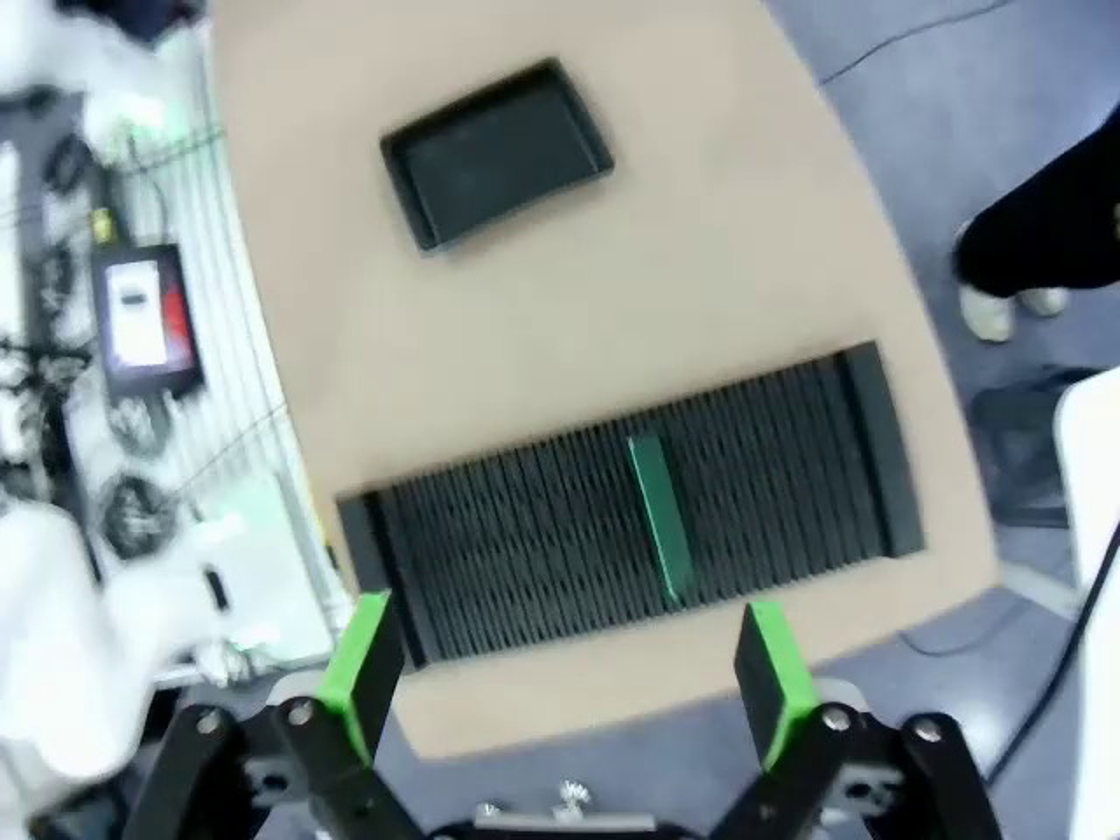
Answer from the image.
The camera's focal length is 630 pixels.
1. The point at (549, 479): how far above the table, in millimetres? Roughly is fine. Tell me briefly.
Its height is 18 millimetres.
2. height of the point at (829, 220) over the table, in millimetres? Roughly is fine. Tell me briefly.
It's 0 millimetres up.
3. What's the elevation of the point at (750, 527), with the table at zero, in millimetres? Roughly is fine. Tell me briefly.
It's 19 millimetres up.
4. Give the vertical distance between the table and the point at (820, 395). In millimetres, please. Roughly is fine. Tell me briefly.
It's 21 millimetres up.
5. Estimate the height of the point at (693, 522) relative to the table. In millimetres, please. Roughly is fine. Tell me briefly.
Its height is 18 millimetres.
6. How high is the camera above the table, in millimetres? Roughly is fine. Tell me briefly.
The camera is at 538 millimetres.
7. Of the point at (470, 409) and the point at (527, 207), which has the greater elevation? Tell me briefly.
The point at (527, 207) is higher.
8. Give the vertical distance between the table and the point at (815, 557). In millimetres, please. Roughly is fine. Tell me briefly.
It's 19 millimetres up.
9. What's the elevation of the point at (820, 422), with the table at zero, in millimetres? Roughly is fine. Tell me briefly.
It's 20 millimetres up.
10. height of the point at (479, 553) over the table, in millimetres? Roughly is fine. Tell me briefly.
It's 19 millimetres up.
